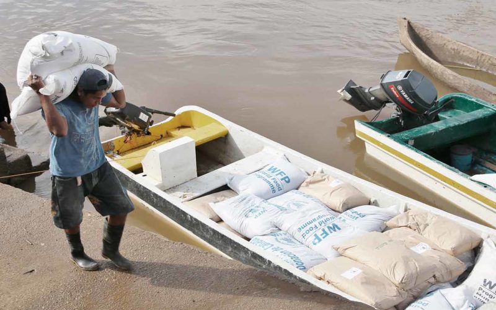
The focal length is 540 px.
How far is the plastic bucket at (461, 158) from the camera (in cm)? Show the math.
Endpoints: (463, 144), (463, 172)
Actual size ≈ 34.4 cm
Size in the image = 172 − 144 = 28 px
Distance = focal length × actual size / size in the image = 540 × 34.4 / 28 = 663.4 cm
